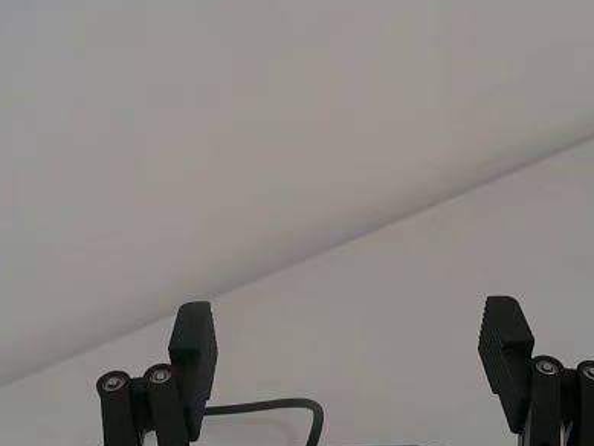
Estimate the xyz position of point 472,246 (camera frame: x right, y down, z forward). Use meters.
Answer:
(0.142, 0.019, 0.479)

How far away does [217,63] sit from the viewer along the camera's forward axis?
0.441 m

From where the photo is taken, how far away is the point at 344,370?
40.6 centimetres

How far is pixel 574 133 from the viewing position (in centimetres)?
60.9

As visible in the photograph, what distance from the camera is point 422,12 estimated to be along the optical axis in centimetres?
49.9

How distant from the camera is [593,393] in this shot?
0.453 feet

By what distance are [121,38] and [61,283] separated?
0.174 m

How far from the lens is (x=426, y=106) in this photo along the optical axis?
1.718 feet

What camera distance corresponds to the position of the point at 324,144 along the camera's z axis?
1.613 ft

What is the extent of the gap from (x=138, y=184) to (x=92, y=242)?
0.053 metres

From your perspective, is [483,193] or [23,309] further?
[483,193]

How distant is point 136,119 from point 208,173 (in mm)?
63

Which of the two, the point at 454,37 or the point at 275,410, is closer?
the point at 275,410

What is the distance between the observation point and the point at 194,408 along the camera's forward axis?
0.150 m

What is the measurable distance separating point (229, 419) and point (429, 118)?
30.5 centimetres

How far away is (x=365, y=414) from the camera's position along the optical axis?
1.219ft

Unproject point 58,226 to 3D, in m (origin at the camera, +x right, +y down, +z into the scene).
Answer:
(-0.163, 0.003, 0.423)

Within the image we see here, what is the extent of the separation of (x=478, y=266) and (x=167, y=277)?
0.786 feet

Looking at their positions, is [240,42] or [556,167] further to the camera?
[556,167]

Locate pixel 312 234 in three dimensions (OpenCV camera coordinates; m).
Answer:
(0.013, 0.010, 0.510)

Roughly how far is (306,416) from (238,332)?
103 millimetres
